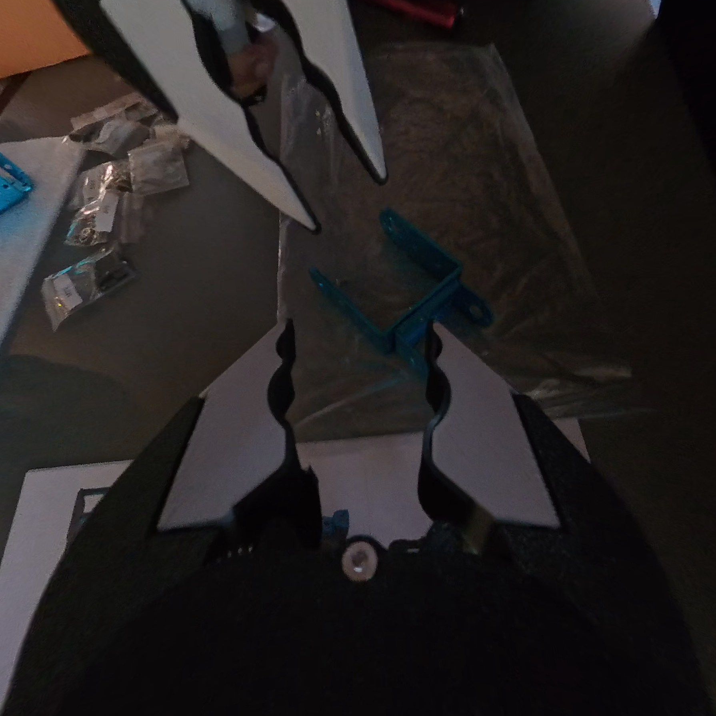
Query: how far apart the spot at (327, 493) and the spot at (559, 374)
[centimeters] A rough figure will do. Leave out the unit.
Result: 13
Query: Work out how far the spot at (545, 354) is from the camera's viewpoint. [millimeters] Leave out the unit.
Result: 162
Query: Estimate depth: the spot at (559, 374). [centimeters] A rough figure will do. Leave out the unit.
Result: 16
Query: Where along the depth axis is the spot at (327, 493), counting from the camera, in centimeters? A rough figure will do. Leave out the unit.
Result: 16
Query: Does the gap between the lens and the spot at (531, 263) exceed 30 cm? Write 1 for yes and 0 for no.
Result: 0
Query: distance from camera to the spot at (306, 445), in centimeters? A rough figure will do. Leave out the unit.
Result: 16
